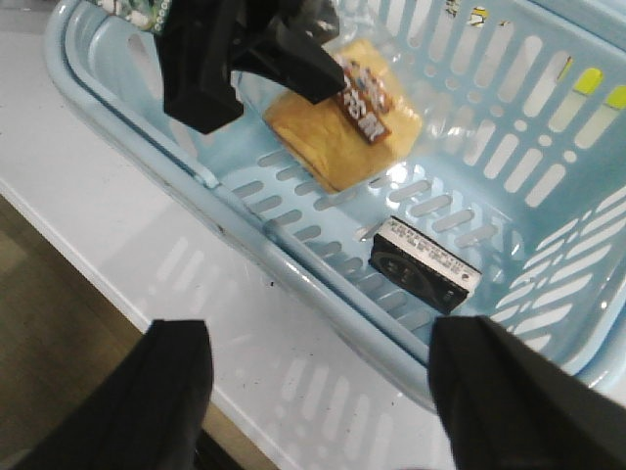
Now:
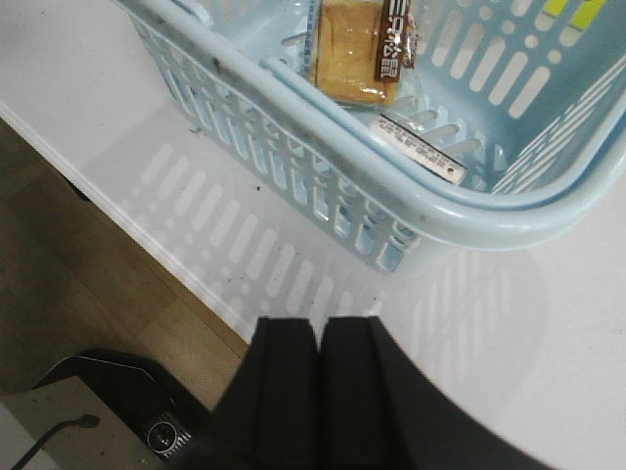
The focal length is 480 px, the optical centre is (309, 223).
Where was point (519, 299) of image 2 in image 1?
hidden
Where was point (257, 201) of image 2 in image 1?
[272, 297]
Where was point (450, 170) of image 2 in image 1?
[465, 277]
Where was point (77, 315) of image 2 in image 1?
[103, 361]
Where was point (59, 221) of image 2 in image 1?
hidden
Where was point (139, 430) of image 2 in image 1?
out of view
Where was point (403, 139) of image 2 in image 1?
[415, 243]
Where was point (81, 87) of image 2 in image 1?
[99, 182]
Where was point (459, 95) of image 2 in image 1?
[473, 180]
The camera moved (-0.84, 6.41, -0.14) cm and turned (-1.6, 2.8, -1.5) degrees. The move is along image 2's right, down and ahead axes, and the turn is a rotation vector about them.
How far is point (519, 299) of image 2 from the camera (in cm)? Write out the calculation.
Same point in image 1: hidden, so can't triangulate
Depth ~ 36.1 cm
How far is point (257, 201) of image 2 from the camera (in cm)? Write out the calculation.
Same point in image 1: (272, 297)
Lens distortion: small
Without the rotation = (272, 297) rotated by (1.6, -2.8, 1.5) degrees = (247, 282)
Shift in y = 282 - 201 = 81 px
Pixels from centre = 282 - 223 = 59 px
Depth = (focal length * move down - pixels from centre * move ahead) / shift = (480 * 6.41 - 59 * (-0.14)) / 81 = (3076.8 - (-8.26)) / 81 = 3085.06 / 81 = 38.1 cm
